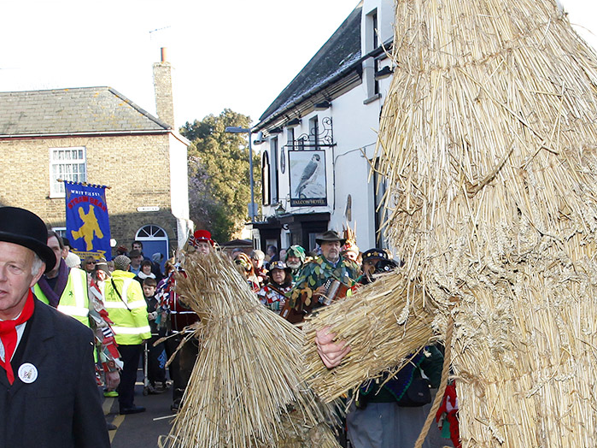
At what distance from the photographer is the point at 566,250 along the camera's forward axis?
2355mm

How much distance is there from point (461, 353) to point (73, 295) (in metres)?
4.81

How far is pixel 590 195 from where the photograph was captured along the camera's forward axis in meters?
2.38

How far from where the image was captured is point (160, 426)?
9714 millimetres

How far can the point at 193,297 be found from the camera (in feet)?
14.8

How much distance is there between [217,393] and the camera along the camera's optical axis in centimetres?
417

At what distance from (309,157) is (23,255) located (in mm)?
21337

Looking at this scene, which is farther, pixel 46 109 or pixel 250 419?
pixel 46 109

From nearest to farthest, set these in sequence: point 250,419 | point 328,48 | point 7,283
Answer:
point 7,283
point 250,419
point 328,48

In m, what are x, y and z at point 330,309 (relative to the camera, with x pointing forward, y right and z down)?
(2.98, 0.12, 0.30)

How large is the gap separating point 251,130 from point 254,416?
31.1 m

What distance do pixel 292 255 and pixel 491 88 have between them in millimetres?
9037

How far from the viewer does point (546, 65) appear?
247 cm

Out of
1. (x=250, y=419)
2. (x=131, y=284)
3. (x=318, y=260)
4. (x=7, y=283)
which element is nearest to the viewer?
(x=7, y=283)

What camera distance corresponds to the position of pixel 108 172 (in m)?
35.0

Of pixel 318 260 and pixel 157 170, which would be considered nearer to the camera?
pixel 318 260

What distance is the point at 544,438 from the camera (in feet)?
7.57

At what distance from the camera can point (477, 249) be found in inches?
94.0

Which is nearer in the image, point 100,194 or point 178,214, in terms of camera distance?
point 100,194

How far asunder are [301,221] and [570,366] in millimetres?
24171

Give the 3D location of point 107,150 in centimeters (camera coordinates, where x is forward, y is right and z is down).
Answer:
(3513, -786, -303)

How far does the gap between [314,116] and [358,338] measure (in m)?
23.3

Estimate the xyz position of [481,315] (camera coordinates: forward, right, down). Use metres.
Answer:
(2.37, 0.52, 0.26)
